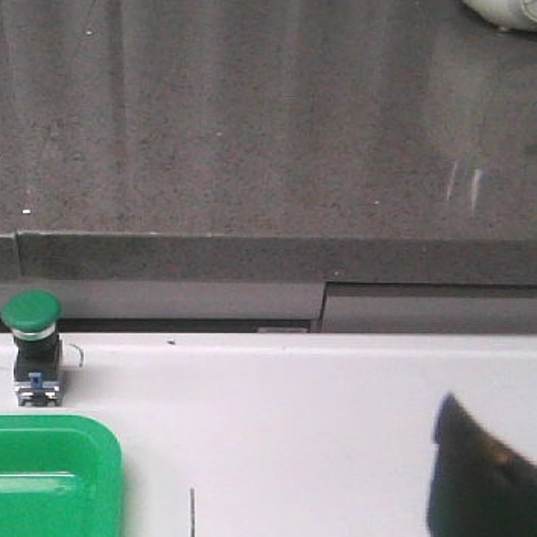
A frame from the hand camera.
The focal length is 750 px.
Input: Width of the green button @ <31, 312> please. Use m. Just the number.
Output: 0.037
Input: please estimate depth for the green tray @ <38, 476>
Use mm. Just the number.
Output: 470
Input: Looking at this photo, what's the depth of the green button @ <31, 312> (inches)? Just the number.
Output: 19.2
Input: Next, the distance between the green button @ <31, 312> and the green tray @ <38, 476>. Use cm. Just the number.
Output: 10.4
